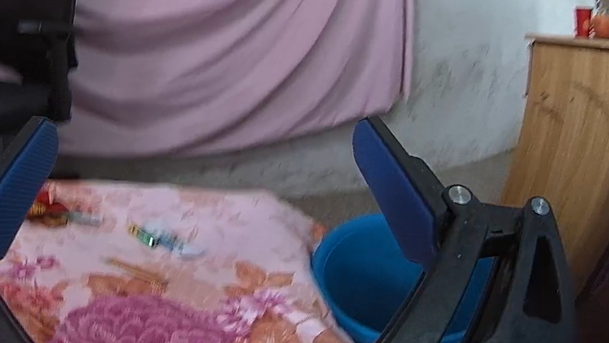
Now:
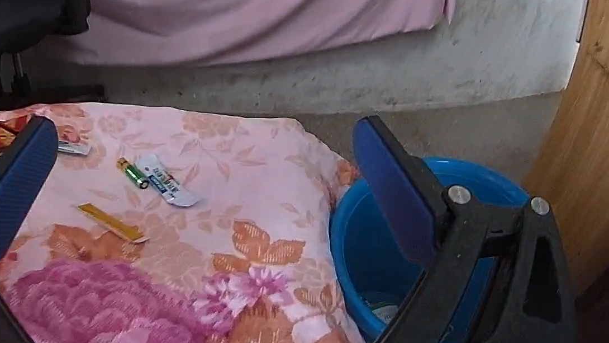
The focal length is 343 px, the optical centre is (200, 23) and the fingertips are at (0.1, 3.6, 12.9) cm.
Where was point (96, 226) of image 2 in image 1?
[124, 273]
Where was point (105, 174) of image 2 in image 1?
[120, 237]
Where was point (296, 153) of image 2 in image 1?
[275, 215]
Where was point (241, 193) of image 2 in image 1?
[236, 244]
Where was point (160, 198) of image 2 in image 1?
[171, 252]
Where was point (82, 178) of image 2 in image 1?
[102, 240]
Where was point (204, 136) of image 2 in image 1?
[198, 206]
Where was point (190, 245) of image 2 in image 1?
[204, 281]
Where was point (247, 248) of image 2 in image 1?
[249, 280]
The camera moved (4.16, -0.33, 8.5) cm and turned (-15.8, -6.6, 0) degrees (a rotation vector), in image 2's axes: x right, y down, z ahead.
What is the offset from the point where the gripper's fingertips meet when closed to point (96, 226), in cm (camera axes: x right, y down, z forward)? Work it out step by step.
Same point in image 1: (124, 273)
Lens distortion: too large to triangulate
Depth ≈ 21.7 cm
Right of the camera ≈ -7.8 cm
Down from the camera ≈ 15.3 cm
From the fingertips = (right, down, depth) - fingertips = (-7.8, 15.3, 21.7) - (0.1, 3.6, 12.9) = (-7.9, 11.7, 8.8) cm
Between the fingers? no
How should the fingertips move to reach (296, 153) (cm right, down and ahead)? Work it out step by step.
Same point in image 1: (275, 215)
Lens distortion: too large to triangulate
Depth ≈ 32.0 cm
Right of the camera ≈ 9.7 cm
Down from the camera ≈ 13.2 cm
From the fingertips = (right, down, depth) - fingertips = (9.7, 13.2, 32.0) - (0.1, 3.6, 12.9) = (9.6, 9.6, 19.1) cm
Between the fingers? no
